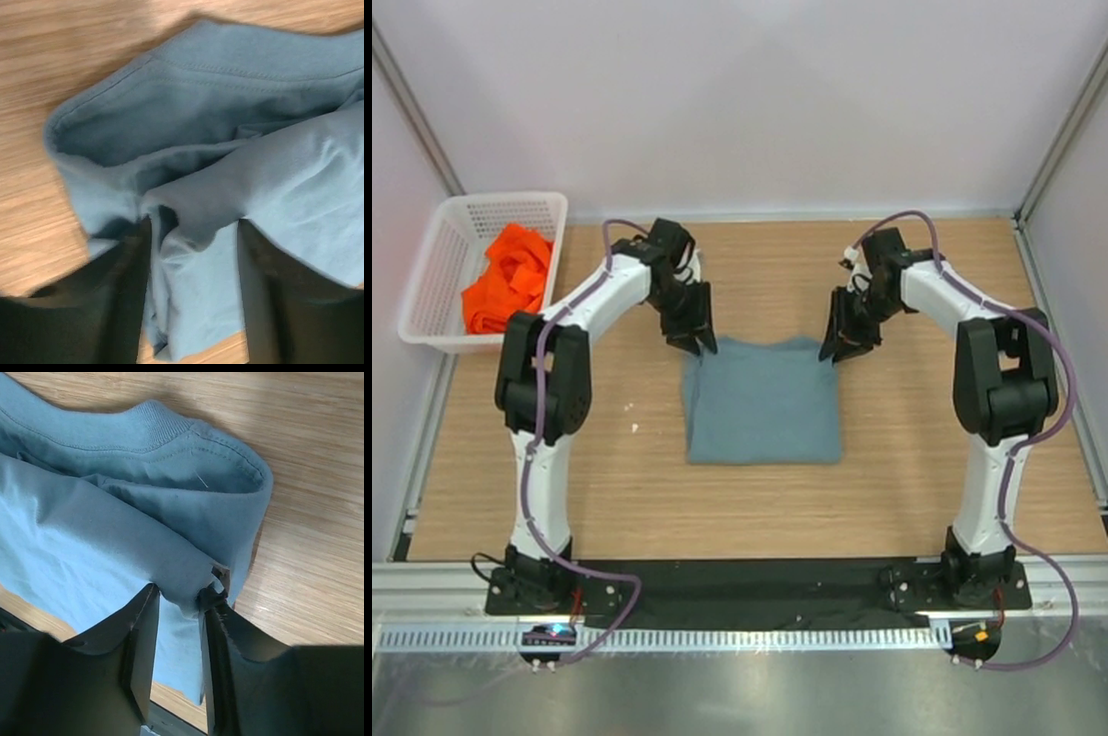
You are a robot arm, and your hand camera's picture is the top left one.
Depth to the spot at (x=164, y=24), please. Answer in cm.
Around 14.5 centimeters
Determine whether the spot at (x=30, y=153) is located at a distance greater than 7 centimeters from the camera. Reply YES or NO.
YES
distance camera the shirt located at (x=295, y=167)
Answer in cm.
Around 16.7 centimeters
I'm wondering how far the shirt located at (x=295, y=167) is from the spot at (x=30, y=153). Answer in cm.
Around 11.9 centimeters
